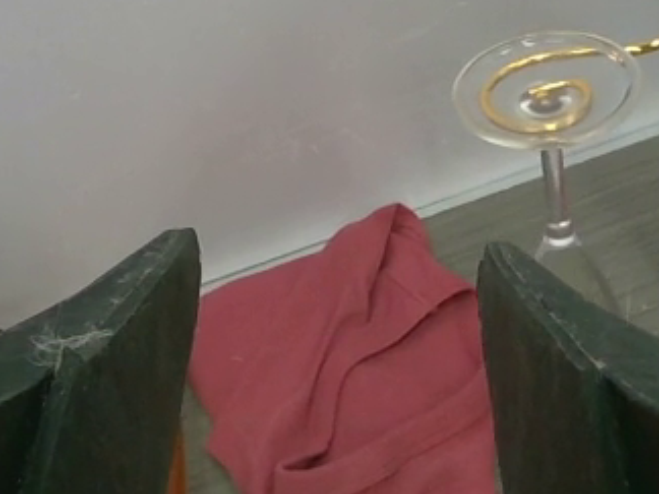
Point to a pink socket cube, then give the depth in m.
Not in the image.
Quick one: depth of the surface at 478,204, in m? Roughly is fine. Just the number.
0.63
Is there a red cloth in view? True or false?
True.
